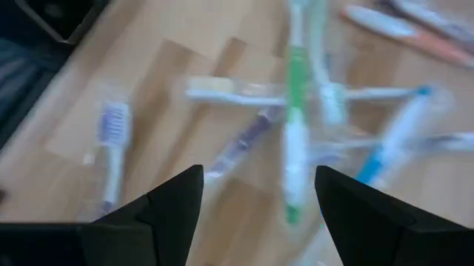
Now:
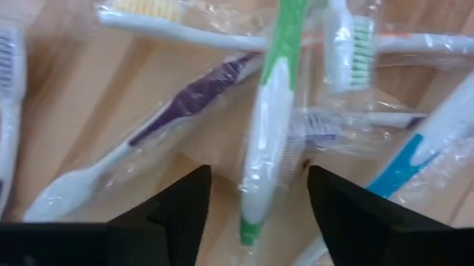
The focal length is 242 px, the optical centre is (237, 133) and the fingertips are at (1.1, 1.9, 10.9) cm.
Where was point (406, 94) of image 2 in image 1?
[369, 127]
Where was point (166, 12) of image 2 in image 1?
[224, 88]
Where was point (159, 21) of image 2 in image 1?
[221, 93]
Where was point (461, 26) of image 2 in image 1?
[391, 83]
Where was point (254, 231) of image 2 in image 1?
[296, 212]
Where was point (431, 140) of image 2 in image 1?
[390, 150]
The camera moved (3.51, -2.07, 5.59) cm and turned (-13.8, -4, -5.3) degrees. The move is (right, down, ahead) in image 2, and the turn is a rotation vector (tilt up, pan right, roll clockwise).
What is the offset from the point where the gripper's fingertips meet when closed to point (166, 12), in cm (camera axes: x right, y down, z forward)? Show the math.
Same point in image 1: (224, 88)
Lens distortion: small
Without the rotation = (224, 88) rotated by (13.8, 4, 5.3) degrees = (248, 23)
Shift in x = 248 - 166 = 82 px
Pixels from centre = 248 - 237 = 11 px
Depth = (focal length · move right - pixels from centre · move ahead) / shift = (242 · 3.51 - 11 · 5.59) / 82 = (849.42 - 61.49) / 82 = 787.93 / 82 = 9.6 cm
Right of the camera = (x - centre x) · depth / focal length = (166 - 237) · 9.6 / 242 = -2.8 cm
Down from the camera = (y - centre y) · depth / focal length = (12 - 133) · 9.6 / 242 = -4.8 cm
From the fingertips = (right, down, depth) - fingertips = (-2.8, -4.8, 9.6) - (1.1, 1.9, 10.9) = (-3.9, -6.7, -1.3) cm
Between the fingers? no
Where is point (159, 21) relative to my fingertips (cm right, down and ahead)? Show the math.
Same point in image 1: (221, 93)
Lens distortion: small
Without the rotation = (221, 93) rotated by (13.8, 4, 5.3) degrees = (244, 29)
Shift in x = 244 - 159 = 85 px
Pixels from centre = 244 - 237 = 7 px
Depth = (focal length · move right - pixels from centre · move ahead) / shift = (242 · 3.51 - 7 · 5.59) / 85 = (849.42 - 39.13) / 85 = 810.29 / 85 = 9.5 cm
Right of the camera = (x - centre x) · depth / focal length = (159 - 237) · 9.5 / 242 = -3.1 cm
Down from the camera = (y - centre y) · depth / focal length = (21 - 133) · 9.5 / 242 = -4.4 cm
From the fingertips = (right, down, depth) - fingertips = (-3.1, -4.4, 9.5) - (1.1, 1.9, 10.9) = (-4.2, -6.3, -1.4) cm
Between the fingers? no
